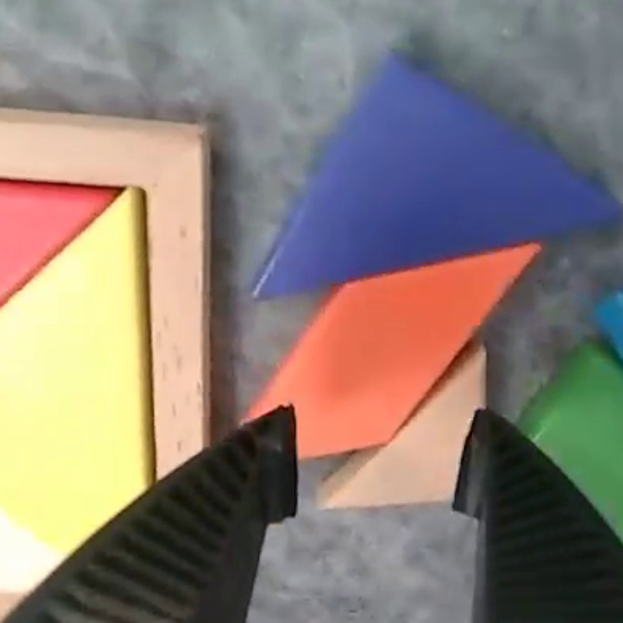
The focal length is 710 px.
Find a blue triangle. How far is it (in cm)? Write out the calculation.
Position in the image: (423, 178)
Edge pixels: (395, 55), (440, 261)
Apparent size = √((440 - 395)² + (261 - 55)²) = 211 px
True size ≈ 3.4 cm
Depth = focal length · true size / apparent size = 710 · 3.4 / 211 = 11.4 cm
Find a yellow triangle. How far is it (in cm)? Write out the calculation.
Position in the image: (36, 411)
Edge pixels: (10, 300), (152, 450)
Apparent size = √((152 - 10)² + (450 - 300)²) = 207 px
True size ≈ 3.8 cm
Depth = focal length · true size / apparent size = 710 · 3.8 / 207 = 13.0 cm
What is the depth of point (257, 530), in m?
0.11
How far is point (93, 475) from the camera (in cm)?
14.0
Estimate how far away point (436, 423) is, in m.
0.14
